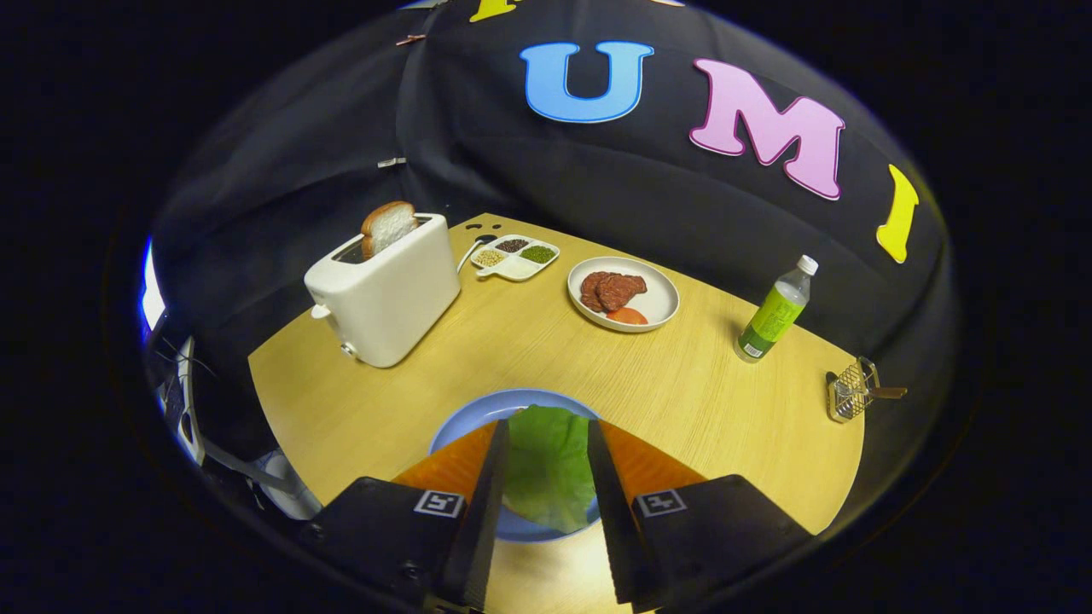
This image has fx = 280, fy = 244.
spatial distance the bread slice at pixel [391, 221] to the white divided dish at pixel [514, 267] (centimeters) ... 28
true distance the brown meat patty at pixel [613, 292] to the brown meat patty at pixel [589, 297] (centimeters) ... 4
